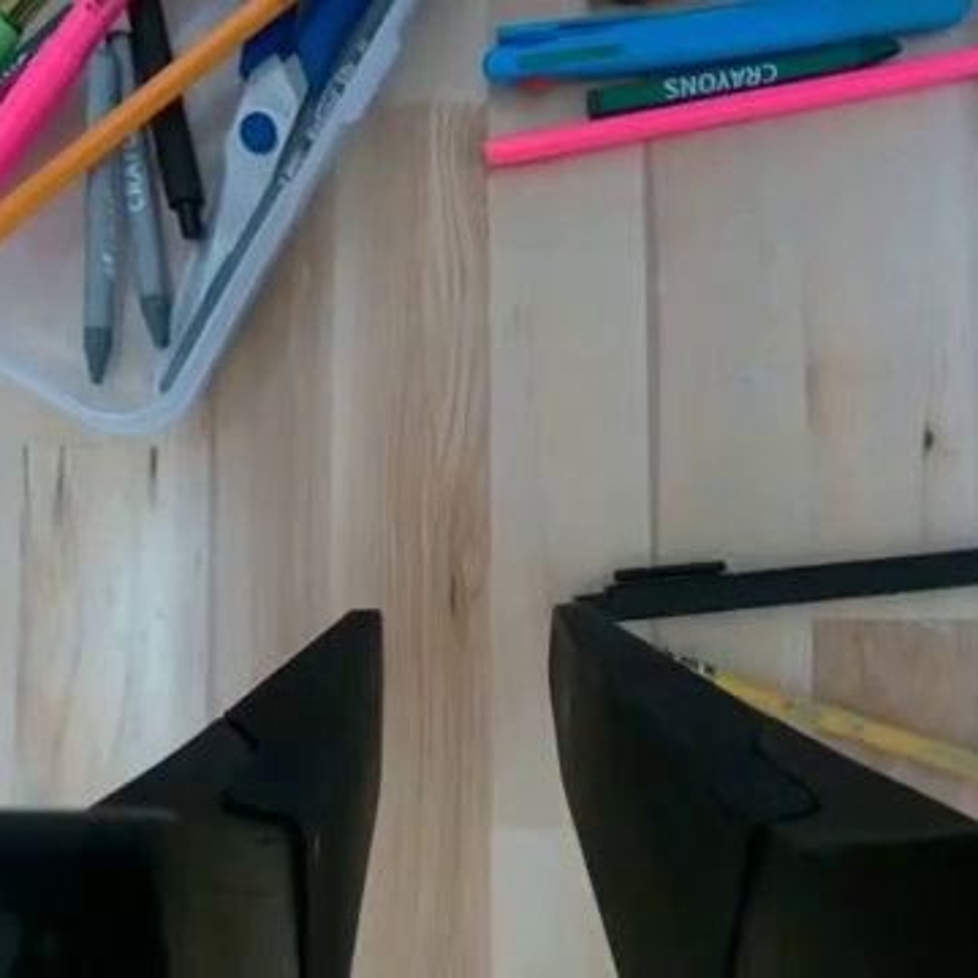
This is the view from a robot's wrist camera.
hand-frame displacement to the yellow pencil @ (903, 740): 12.5 cm to the right, 8.4 cm down, 9.9 cm forward
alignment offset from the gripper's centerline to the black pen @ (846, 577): 11.0 cm to the right, 4.4 cm down
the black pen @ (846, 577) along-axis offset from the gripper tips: 11.5 cm
